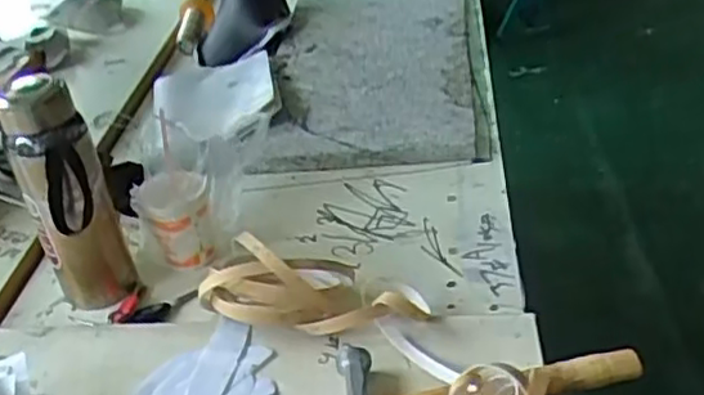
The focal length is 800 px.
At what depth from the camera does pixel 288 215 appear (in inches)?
36.87

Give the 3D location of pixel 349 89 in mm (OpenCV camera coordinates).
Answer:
(-4, -150, 1122)

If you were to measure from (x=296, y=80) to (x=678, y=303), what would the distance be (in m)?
1.023

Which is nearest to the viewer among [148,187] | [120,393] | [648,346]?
[120,393]

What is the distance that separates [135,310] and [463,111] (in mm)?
480

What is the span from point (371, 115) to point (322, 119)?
2.53 inches

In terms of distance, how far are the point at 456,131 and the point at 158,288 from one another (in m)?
0.398

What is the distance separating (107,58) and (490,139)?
655 millimetres

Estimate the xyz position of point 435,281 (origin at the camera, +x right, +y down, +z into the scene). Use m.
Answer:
(0.083, 0.083, 0.795)

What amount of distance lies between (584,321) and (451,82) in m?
0.752

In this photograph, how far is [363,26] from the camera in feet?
4.225

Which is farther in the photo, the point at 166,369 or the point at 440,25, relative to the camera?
the point at 440,25

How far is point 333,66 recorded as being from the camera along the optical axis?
3.903ft

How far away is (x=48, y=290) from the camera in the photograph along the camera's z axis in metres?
0.849

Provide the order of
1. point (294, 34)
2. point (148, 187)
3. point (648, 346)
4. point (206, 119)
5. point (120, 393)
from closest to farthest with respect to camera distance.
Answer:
point (120, 393), point (148, 187), point (206, 119), point (294, 34), point (648, 346)

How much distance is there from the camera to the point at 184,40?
52.93 inches

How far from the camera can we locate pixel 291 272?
710 mm

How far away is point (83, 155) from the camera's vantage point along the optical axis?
0.765m

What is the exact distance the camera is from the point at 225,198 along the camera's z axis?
2.906 ft

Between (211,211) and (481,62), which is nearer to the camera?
(211,211)

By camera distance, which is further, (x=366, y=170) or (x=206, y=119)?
(x=206, y=119)

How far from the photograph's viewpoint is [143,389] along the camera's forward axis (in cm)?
68.3

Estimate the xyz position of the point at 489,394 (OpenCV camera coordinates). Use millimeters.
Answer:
(103, 147, 598)
